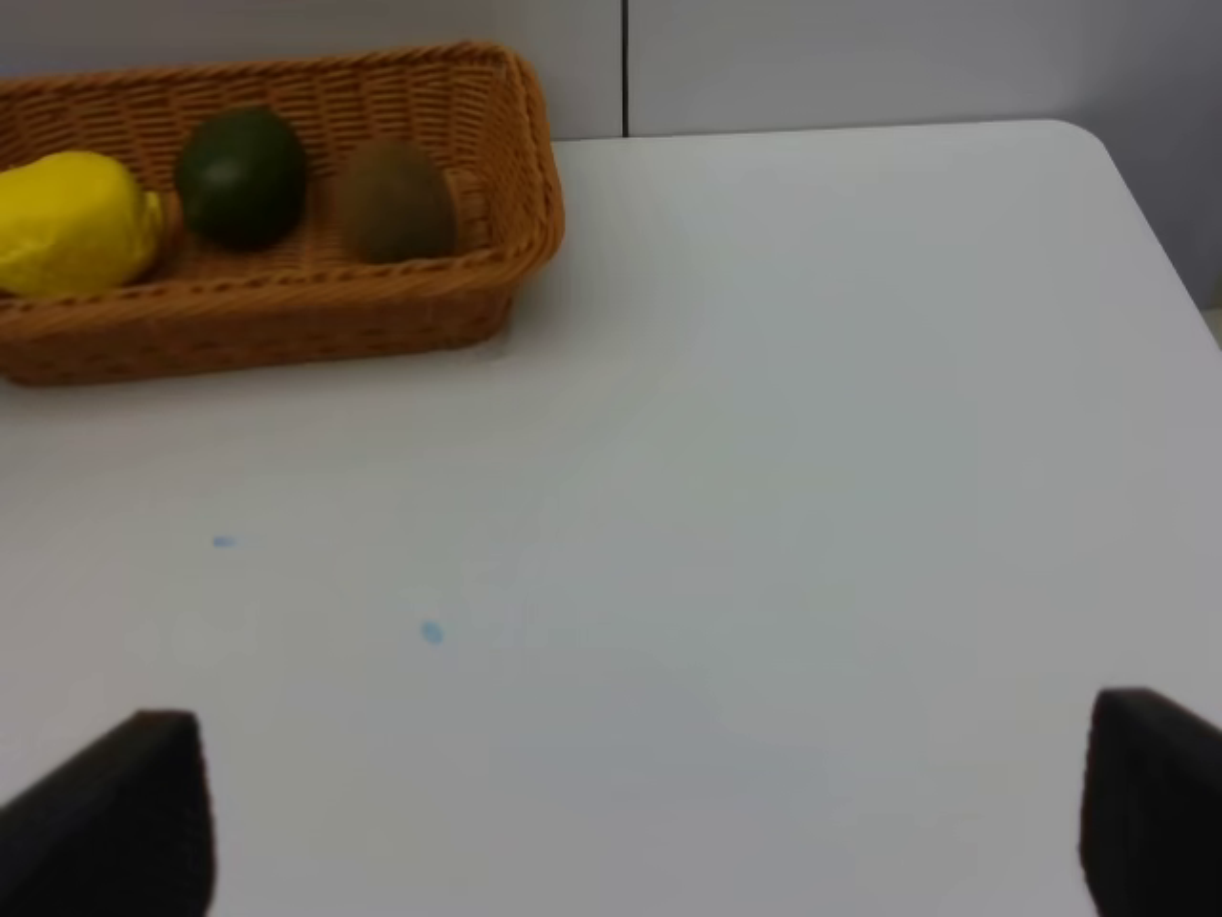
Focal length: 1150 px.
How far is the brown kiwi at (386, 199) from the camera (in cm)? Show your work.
Real span ≈ 5.3 cm
Edge pixels: (337, 205), (449, 193)
Apparent span = √((449 - 337)² + (205 - 193)²) = 113 px
Distance from the camera = focal length × real span / apparent span = 1150 × 5.3 / 113 = 53.9 cm
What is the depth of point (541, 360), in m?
0.555
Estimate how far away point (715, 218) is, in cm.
63.3
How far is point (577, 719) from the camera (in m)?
0.423
